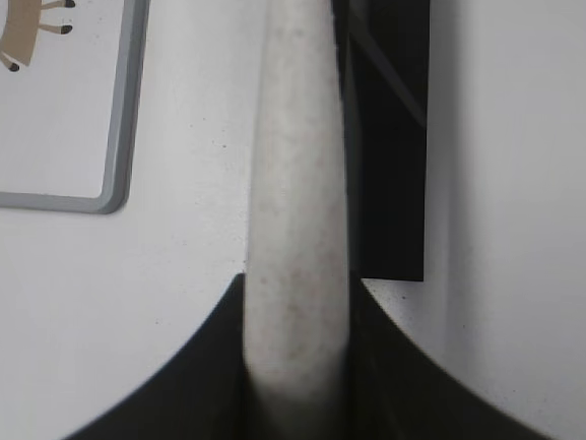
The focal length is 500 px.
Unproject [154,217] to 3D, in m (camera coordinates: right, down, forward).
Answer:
(-0.076, -0.001, 0.277)

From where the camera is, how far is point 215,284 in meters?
0.267

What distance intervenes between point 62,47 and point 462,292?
25.8 centimetres

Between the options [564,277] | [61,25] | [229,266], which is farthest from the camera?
[61,25]

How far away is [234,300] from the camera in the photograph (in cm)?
10.5

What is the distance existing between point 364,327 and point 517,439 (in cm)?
3.5

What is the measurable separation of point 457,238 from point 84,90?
219 millimetres

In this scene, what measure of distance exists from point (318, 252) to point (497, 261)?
0.178 m

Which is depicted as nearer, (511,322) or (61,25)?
(511,322)

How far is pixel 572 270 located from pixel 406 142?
0.098 metres

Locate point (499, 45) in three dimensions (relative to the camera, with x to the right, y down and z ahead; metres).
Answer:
(0.103, -0.087, 0.246)

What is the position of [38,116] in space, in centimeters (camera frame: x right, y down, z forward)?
(-14.6, -6.0, 29.0)

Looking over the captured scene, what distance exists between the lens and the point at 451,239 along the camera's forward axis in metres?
0.245

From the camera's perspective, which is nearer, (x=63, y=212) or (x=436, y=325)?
(x=436, y=325)

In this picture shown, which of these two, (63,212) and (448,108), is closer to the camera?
(448,108)

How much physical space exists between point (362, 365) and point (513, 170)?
0.191 meters

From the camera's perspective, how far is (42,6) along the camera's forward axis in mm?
295

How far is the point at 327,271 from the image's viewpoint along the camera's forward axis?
8.9 cm

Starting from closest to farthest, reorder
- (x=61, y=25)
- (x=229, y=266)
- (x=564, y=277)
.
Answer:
(x=564, y=277) → (x=229, y=266) → (x=61, y=25)

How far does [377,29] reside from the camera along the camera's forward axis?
256mm

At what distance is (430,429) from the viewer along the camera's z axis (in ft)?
0.203

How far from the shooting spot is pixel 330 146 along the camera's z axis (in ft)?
0.307

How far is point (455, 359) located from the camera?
0.240 m
